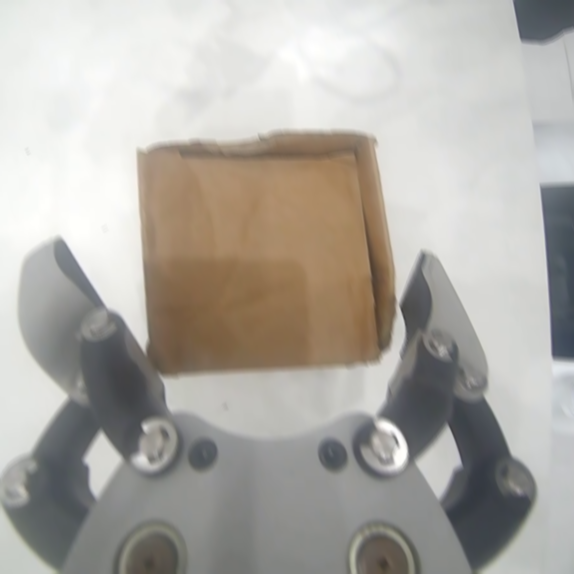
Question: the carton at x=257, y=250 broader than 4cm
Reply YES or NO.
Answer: YES

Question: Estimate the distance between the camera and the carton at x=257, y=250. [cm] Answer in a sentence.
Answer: I'd estimate 11cm.

